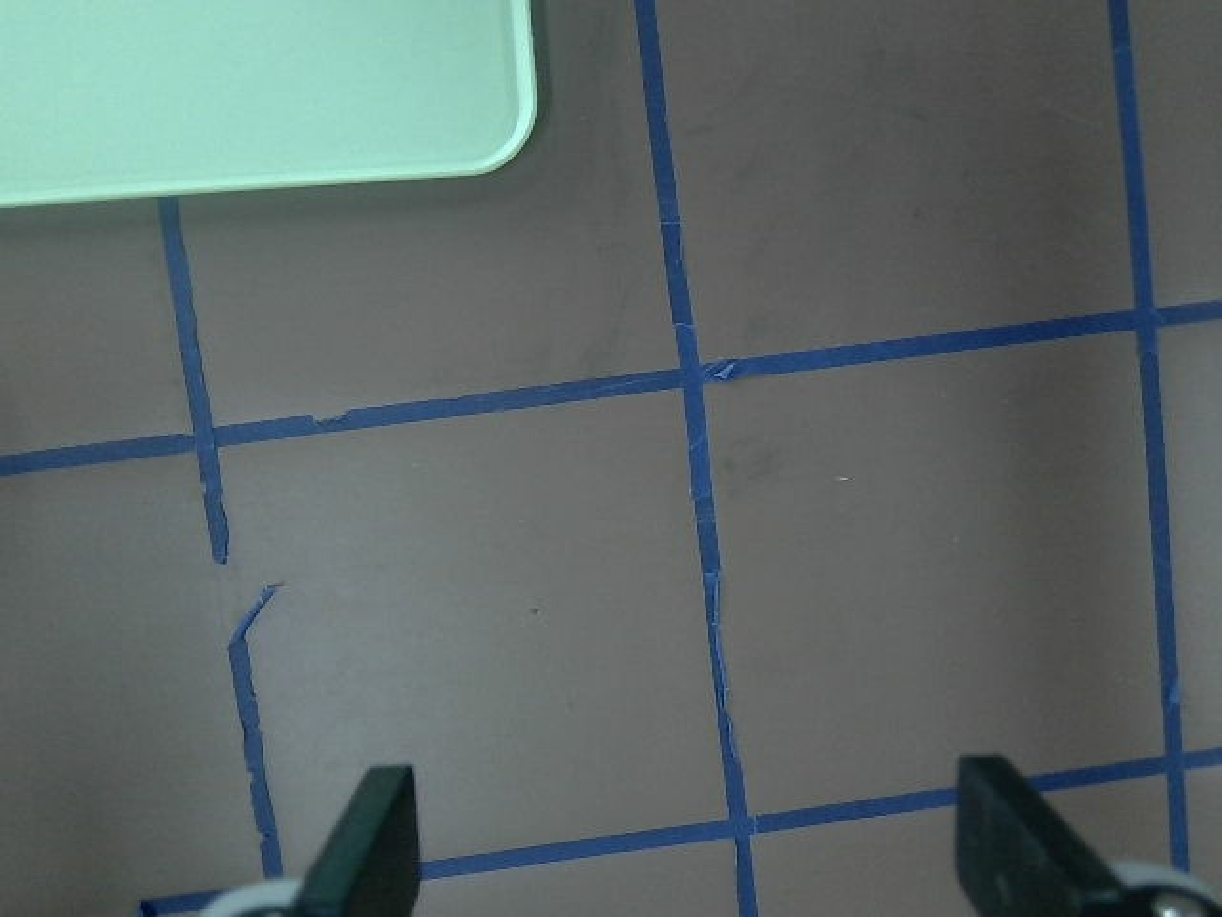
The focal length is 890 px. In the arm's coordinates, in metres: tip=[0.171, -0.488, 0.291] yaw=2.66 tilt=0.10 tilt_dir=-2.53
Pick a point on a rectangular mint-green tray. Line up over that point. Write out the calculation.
Rectangular mint-green tray: at (128, 96)
Spot straight below the gripper: (618, 564)
Gap right in the image: about -0.230 m
Gap up in the image: about 0.233 m
Image right, in the arm's axes = (cos(yaw), sin(yaw)) = (cos(2.66), sin(2.66)) = (-0.886, 0.463)
Image up, in the arm's axes = (-sin(yaw), cos(yaw)) = (-0.463, -0.886)
Move = gap right * image right + gap up * image up = -0.230 * (-0.886, 0.463) + 0.233 * (-0.463, -0.886) = (0.096, -0.313) m
Target = tip + move = (0.171, -0.488) + (0.096, -0.313) = (0.267, -0.801) m
Distance to move = sqrt(0.096^2 + (-0.313)^2) = 0.327 m
Lined up to begin with (within 0.02 m)? 0.327 >= 0.02, so no
